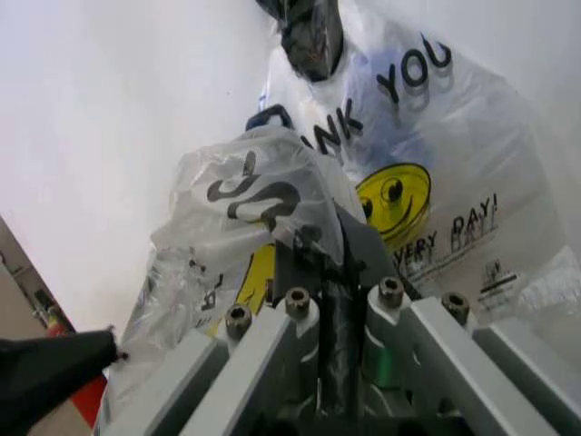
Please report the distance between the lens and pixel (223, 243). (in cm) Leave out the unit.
15.0
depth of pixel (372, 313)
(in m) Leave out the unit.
0.088
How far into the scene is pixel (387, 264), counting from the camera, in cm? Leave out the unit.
10.4
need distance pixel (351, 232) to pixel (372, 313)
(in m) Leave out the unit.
0.034
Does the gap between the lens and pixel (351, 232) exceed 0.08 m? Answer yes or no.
Yes
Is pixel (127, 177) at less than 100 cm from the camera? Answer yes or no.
Yes
